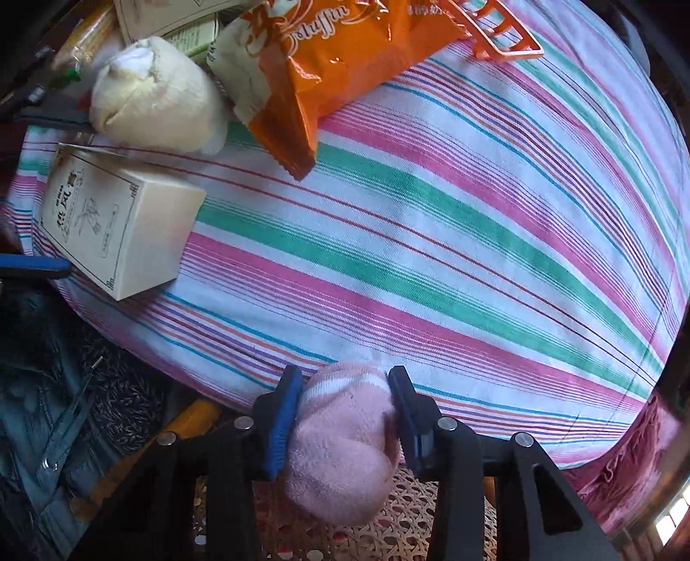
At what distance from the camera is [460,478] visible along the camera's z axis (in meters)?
0.053

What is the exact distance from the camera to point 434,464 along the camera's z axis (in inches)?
2.50

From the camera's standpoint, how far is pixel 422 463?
0.065m

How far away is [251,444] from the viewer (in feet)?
0.235

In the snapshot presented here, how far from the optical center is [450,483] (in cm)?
5.2

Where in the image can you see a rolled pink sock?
(340, 444)

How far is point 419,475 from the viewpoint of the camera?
2.50 inches

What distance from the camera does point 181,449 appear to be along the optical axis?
0.207 feet

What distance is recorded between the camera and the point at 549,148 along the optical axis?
0.622 ft

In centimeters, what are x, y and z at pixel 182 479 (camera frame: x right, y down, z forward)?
(-4.8, 5.4, 5.4)

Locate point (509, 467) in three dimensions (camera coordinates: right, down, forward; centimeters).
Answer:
(5.1, 5.2, 5.8)

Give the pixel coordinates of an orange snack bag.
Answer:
(337,56)
